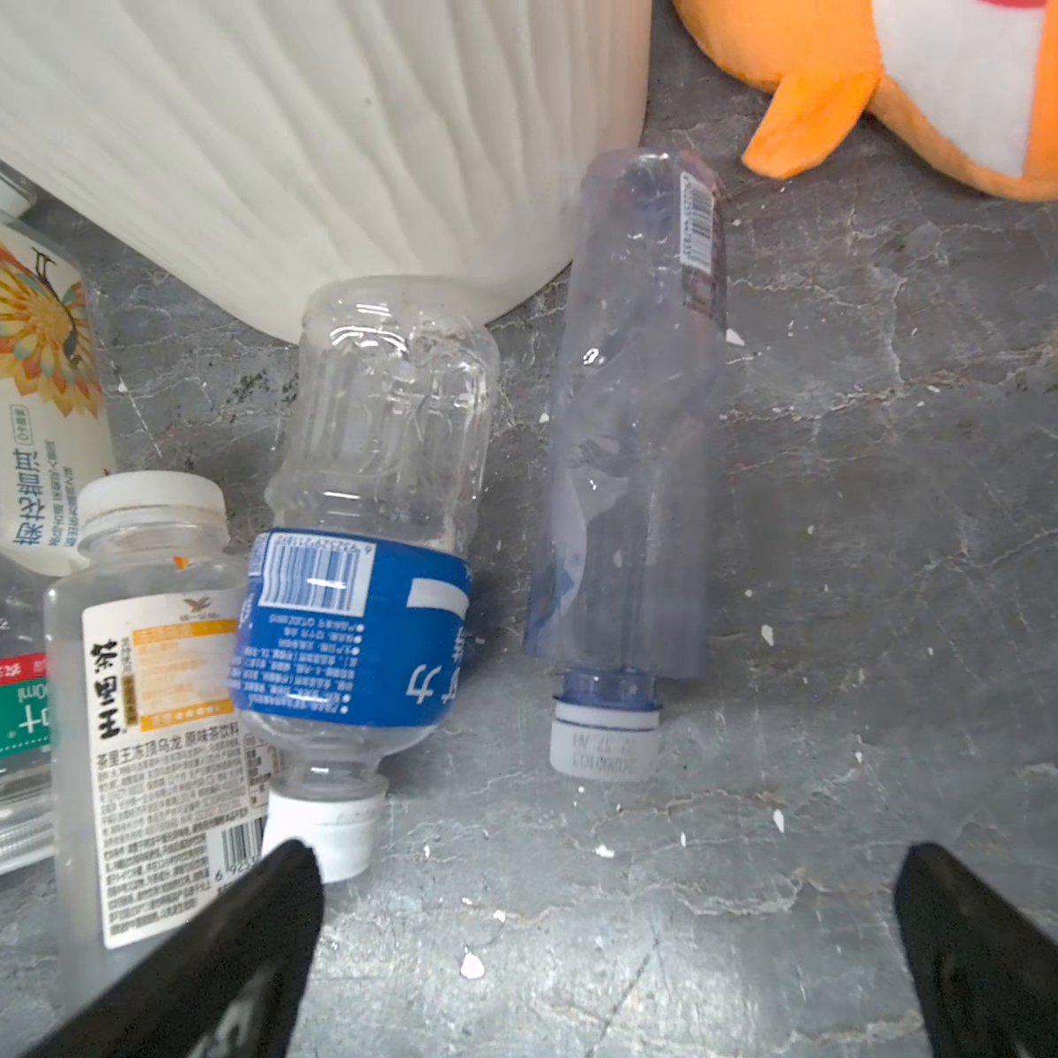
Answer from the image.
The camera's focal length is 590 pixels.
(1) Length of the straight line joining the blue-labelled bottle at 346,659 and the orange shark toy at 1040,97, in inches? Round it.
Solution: approx. 9 in
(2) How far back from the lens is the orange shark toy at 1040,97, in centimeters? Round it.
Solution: approx. 16 cm
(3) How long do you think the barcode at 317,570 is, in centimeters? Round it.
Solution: approx. 3 cm
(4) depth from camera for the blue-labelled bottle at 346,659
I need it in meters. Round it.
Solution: approx. 0.16 m
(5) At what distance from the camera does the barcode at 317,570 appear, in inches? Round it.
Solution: approx. 6 in
